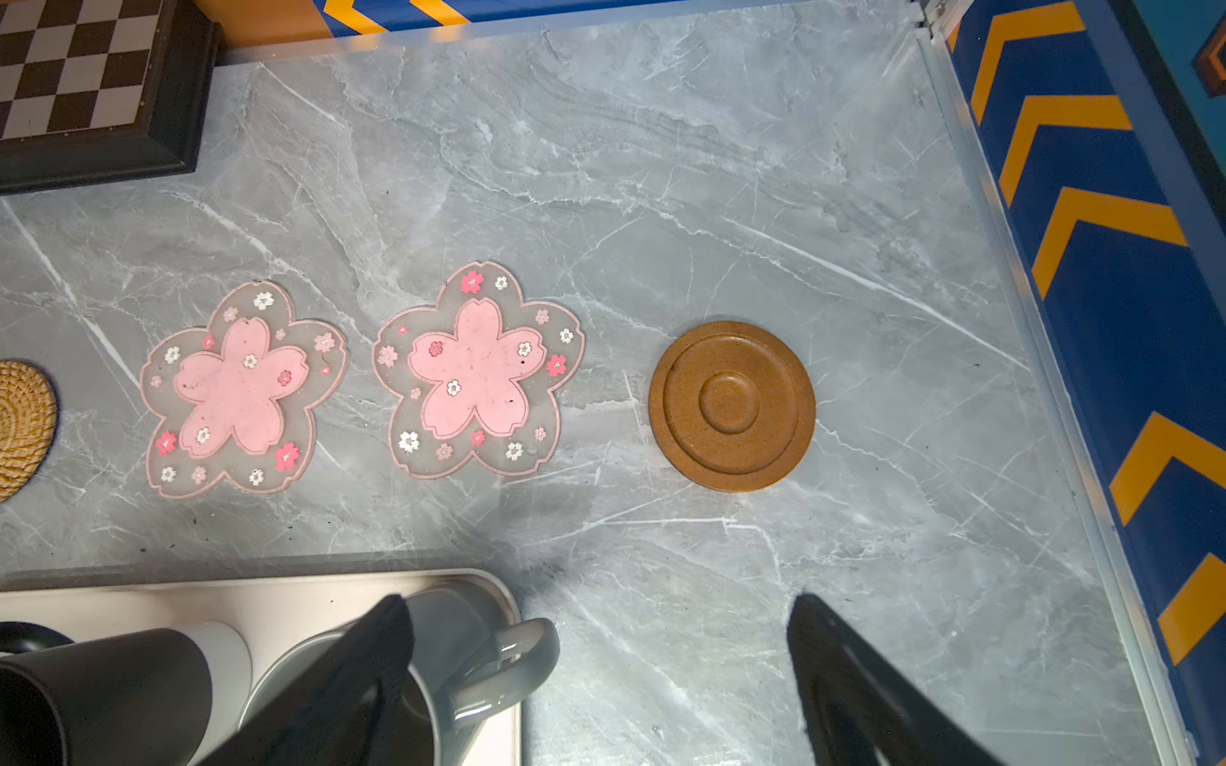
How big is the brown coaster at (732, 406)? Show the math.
True size ≈ 10.7 cm
Edges: (732, 322), (732, 491)
Size in pixels = 491 − 322 = 169 px
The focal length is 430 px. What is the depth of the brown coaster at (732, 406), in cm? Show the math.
Depth = focal length × true size / size in pixels = 430 × 10.7 / 169 = 27.2 cm
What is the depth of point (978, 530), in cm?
27.2
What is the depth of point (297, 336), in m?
0.325
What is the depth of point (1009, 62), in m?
0.366
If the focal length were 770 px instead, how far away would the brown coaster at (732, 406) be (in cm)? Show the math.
Depth = focal length × true size / size in pixels = 770 × 10.7 / 169 = 48.8 cm
